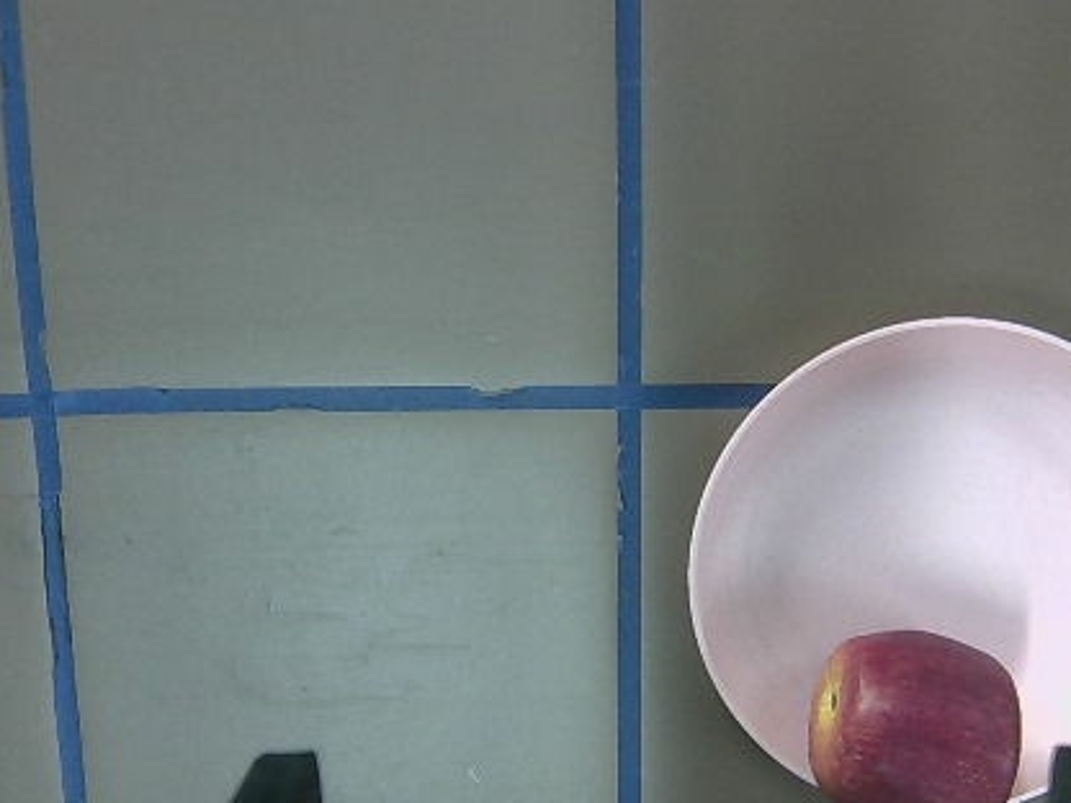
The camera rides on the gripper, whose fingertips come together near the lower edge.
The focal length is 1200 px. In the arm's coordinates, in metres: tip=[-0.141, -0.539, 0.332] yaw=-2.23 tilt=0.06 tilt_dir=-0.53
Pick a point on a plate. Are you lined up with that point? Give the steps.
Plate: at (987, 495)
Where the gripper would land: (649, 465)
Offset right in the image ~ 0.135 m
Offset up in the image ~ -0.013 m
Image right, in the arm's axes = (cos(yaw), sin(yaw)) = (cos(-2.23), sin(-2.23)) = (-0.612, -0.790)
Image up, in the arm's axes = (-sin(yaw), cos(yaw)) = (0.790, -0.612)
Move = offset right * image right + offset up * image up = 0.135 * (-0.612, -0.790) + (-0.013) * (0.790, -0.612) = (-0.093, -0.099) m
Goal = tip + move = (-0.141, -0.539) + (-0.093, -0.099) = (-0.234, -0.638) m
Distance to move = sqrt((-0.093)**2 + (-0.099)**2) = 0.136 m
Lined up (within 0.02 m)? 0.136 >= 0.02, so no
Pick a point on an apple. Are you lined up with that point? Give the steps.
Apple: at (920, 737)
Where the gripper would land: (649, 465)
Offset right in the image ~ 0.094 m
Offset up in the image ~ -0.088 m
Image right, in the arm's axes = (cos(yaw), sin(yaw)) = (cos(-2.23), sin(-2.23)) = (-0.612, -0.790)
Image up, in the arm's axes = (-sin(yaw), cos(yaw)) = (0.790, -0.612)
Move = offset right * image right + offset up * image up = 0.094 * (-0.612, -0.790) + (-0.088) * (0.790, -0.612) = (-0.127, -0.020) m
Goal = tip + move = (-0.141, -0.539) + (-0.127, -0.020) = (-0.268, -0.559) m
Distance to move = sqrt((-0.127)**2 + (-0.020)**2) = 0.129 m
Lined up (within 0.02 m)? 0.129 >= 0.02, so no
